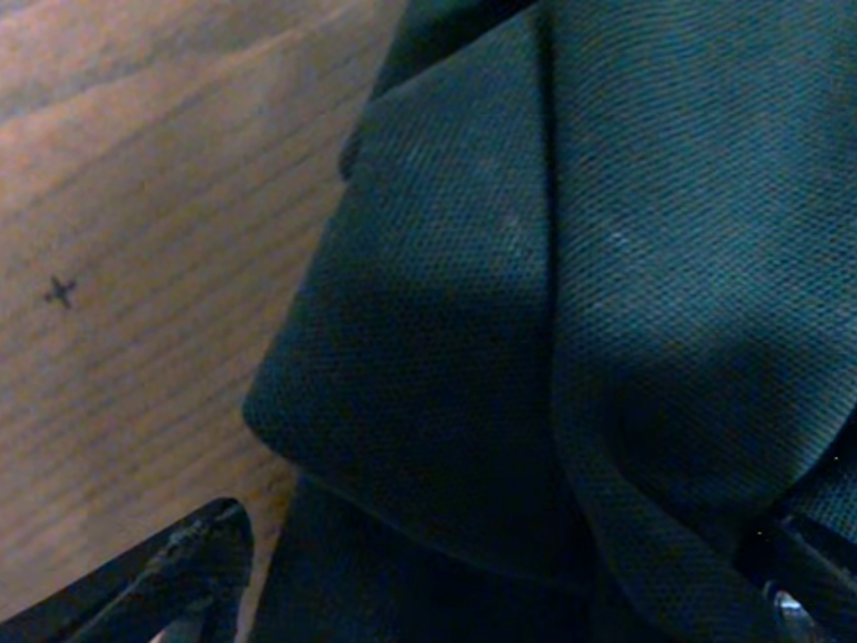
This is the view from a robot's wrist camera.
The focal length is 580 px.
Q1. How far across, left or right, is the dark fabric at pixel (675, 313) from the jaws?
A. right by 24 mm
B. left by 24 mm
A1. A.

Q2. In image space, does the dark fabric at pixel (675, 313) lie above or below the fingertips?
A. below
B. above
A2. B.

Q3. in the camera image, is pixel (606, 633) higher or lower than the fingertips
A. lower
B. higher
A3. A.

